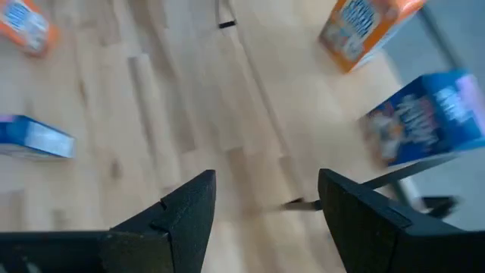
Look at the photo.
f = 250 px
- What's the lateral misalignment of the small blue cardboard cereal box located at (427, 123) relative to the jaws in inches?
= right: 6.2
- Moving forward 8 inches along where it's aimed, does the hand stay short of the small blue cardboard cereal box located at (427, 123)?
= No.
